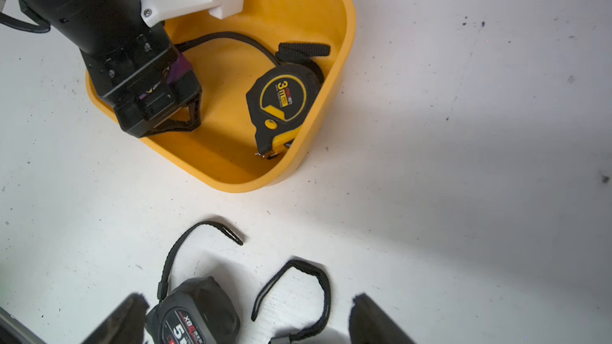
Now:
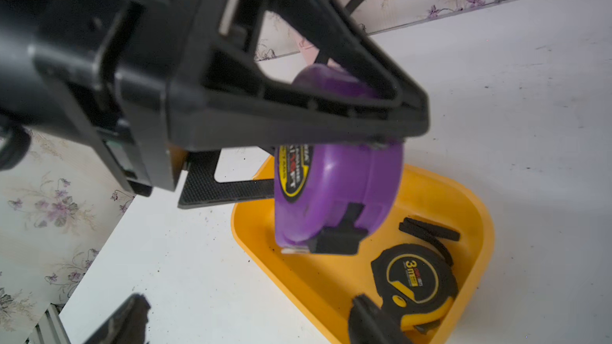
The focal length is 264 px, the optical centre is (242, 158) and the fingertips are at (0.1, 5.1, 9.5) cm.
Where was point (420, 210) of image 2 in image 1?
[295, 32]
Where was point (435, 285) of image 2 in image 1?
[303, 99]
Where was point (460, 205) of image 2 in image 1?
[330, 8]
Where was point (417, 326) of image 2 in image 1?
[286, 144]
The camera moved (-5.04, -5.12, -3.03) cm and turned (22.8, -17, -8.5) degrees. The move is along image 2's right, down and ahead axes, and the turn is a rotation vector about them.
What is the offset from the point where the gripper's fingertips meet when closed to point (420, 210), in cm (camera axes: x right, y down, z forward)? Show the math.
Same point in image 1: (295, 32)
Lens distortion: small, but non-square pixels can throw off triangulation
Depth ≈ 28.0 cm
Right of the camera ≈ 18.9 cm
Down from the camera ≈ 5.1 cm
Offset = (right, down, depth) − fingertips = (18.9, 5.1, 28.0) − (0.1, 5.1, 9.5) = (18.8, 0.0, 18.5) cm
Would closing now pinch that exact spot? no
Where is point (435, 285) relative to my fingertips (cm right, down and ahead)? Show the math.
Same point in image 1: (303, 99)
Lens distortion: small, but non-square pixels can throw off triangulation
Depth ≈ 21.6 cm
Right of the camera ≈ 15.8 cm
Down from the camera ≈ 9.7 cm
Offset = (right, down, depth) − fingertips = (15.8, 9.7, 21.6) − (0.1, 5.1, 9.5) = (15.7, 4.6, 12.1) cm
Would closing now pinch that exact spot? no
